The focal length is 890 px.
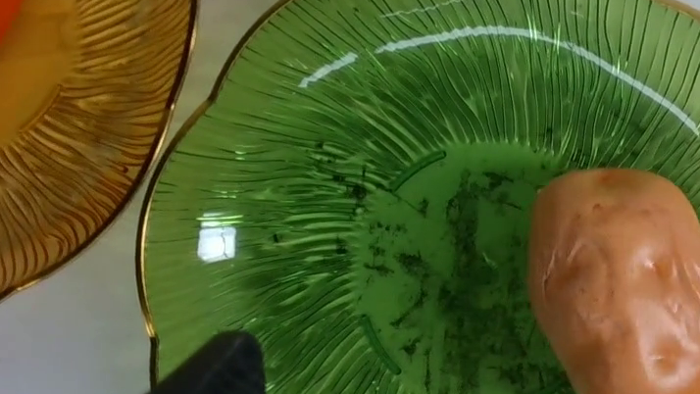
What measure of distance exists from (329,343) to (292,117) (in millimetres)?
92

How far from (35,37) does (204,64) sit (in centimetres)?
7.8

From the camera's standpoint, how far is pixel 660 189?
29.4 cm

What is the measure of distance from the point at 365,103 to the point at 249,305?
0.09 metres

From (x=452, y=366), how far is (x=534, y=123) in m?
0.10

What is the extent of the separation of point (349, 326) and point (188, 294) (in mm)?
64

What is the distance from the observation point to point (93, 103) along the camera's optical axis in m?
0.39

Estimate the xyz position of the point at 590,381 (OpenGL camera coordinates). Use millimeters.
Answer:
(75, -58, -275)

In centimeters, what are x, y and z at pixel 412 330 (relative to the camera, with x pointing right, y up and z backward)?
(2.5, -5.4, -36.0)

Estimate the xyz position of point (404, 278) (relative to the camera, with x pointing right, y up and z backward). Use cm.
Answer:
(2.2, -3.3, -36.2)

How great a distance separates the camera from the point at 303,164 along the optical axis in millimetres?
362

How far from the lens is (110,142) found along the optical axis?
1.218 ft

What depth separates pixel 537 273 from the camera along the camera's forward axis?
29.4cm

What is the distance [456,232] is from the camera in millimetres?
358

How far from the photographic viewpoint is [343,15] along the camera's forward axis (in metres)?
0.34

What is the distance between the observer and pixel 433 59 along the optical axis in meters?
0.35

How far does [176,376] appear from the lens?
10.6cm

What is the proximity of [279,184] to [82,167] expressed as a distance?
0.264 ft
